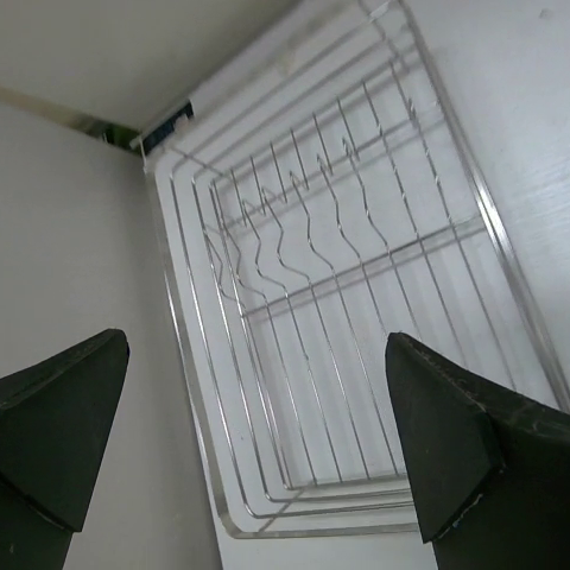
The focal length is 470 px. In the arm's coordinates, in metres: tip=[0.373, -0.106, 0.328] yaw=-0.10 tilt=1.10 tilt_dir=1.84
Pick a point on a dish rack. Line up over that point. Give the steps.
Dish rack: pixel (328, 219)
Spot straight below the gripper: (476, 339)
Offset right in the picture ≈ -0.142 m
Offset up in the picture ≈ 0.126 m
Picture right, in the arm's axes = (cos(yaw), sin(yaw)) = (cos(-0.10), sin(-0.10)) = (0.995, -0.100)
Picture up, in the arm's axes = (-sin(yaw), cos(yaw)) = (0.100, 0.995)
Move = offset right × picture right + offset up × picture up = -0.142 × (0.995, -0.100) + 0.126 × (0.100, 0.995) = (-0.129, 0.140) m
Target = tip + move = (0.373, -0.106) + (-0.129, 0.140) = (0.244, 0.034) m
Distance to move = √((-0.129)² + 0.140²) = 0.190 m
Already lined up (within 0.02 m)? 0.190 ≥ 0.02, so no
